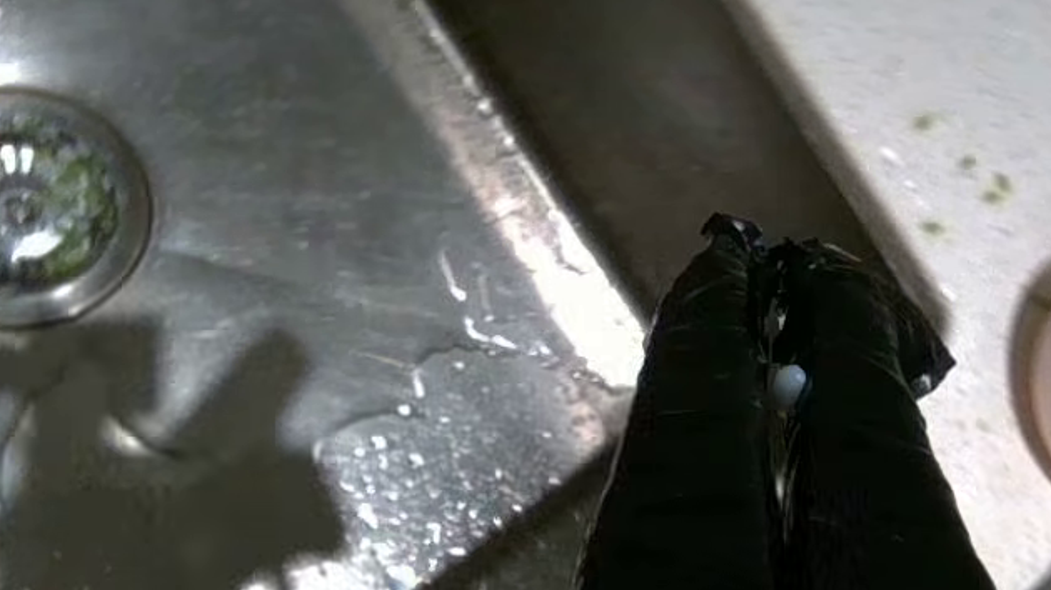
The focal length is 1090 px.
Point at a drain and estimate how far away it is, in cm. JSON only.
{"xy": [7, 182], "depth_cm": 51.4}
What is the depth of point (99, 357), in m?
0.522
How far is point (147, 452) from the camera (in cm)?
52.6
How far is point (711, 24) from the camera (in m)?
0.448
